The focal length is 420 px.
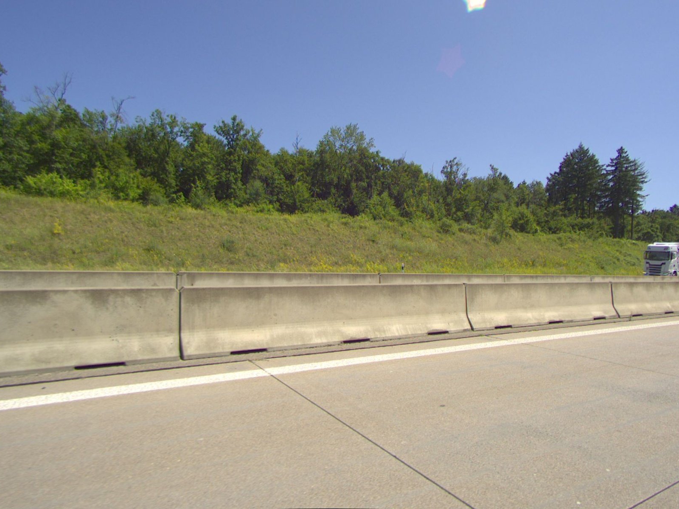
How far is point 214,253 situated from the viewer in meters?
31.3

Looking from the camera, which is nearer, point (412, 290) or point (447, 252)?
point (412, 290)

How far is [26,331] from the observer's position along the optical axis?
5097mm

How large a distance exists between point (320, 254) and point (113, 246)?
15.8 metres

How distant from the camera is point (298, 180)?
214 feet

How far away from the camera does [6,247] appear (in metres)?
24.8

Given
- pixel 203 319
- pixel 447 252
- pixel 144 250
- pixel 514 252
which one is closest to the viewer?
pixel 203 319

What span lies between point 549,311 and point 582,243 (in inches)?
2455

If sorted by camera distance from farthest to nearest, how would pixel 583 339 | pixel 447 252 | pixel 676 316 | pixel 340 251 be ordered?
pixel 447 252, pixel 340 251, pixel 676 316, pixel 583 339

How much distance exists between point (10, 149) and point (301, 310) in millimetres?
70586

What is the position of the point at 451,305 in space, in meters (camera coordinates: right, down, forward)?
(2.39, 1.06, 8.99)

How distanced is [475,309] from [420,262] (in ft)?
106

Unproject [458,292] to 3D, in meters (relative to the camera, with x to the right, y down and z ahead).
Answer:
(2.60, 0.79, 9.14)

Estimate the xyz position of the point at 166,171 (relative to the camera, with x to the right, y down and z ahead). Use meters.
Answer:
(-27.02, -12.41, 64.72)

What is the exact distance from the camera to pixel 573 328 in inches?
362

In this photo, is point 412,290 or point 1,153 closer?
point 412,290

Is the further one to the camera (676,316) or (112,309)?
(676,316)

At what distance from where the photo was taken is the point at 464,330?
8573 millimetres

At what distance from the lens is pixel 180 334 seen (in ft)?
19.7

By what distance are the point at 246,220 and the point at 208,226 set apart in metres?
3.96

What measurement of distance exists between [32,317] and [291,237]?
3226 centimetres

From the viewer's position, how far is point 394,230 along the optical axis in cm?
4584

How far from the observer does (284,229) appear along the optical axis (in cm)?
3810
